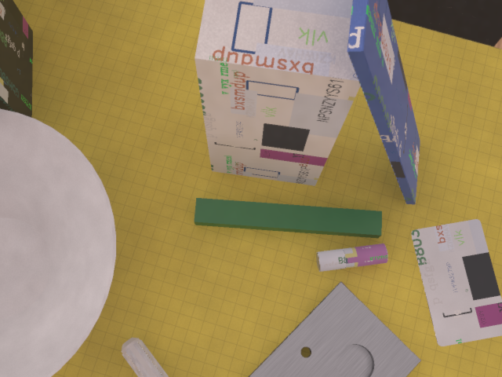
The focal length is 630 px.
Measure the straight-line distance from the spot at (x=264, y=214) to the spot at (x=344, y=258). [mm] 66 mm
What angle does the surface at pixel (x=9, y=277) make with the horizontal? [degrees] 0°
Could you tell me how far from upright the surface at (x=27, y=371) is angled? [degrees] 40°
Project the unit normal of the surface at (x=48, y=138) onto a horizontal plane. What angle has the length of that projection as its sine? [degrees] 50°
